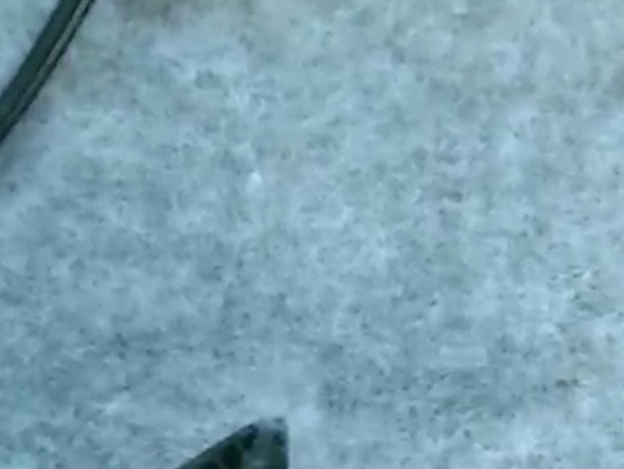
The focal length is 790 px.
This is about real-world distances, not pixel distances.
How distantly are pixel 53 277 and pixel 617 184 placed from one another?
0.321 feet

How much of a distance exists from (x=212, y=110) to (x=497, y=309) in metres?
0.06

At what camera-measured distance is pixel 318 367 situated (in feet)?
0.44

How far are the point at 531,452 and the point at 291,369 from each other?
0.145 feet

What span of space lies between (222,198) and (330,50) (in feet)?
0.10

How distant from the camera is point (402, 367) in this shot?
135 mm

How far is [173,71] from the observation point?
13.8 cm

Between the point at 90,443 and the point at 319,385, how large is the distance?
39 mm

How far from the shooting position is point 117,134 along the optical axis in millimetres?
136

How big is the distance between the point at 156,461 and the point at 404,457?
0.138 feet

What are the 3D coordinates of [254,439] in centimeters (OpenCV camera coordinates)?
(-0.8, 3.0, 11.5)

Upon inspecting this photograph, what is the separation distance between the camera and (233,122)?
13.7 cm

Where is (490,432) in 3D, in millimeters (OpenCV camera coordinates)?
(31, 34, 134)

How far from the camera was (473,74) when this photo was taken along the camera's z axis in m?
0.14

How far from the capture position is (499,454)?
134 millimetres

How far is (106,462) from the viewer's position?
0.13m

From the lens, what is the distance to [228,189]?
136mm

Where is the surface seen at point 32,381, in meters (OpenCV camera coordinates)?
(-0.046, 0.024, 0.133)
